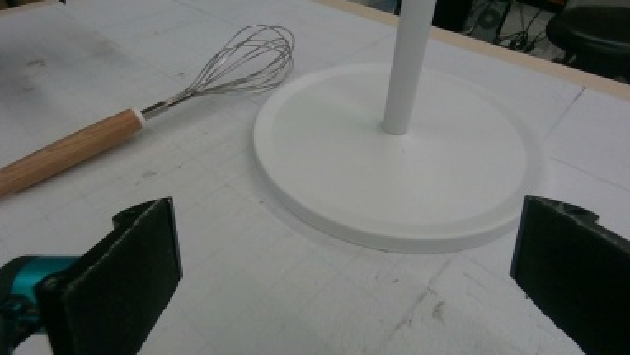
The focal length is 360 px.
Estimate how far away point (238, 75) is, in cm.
34.4
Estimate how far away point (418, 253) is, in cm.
19.4
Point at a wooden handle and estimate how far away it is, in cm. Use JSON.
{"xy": [109, 132], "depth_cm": 24.6}
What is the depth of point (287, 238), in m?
0.199
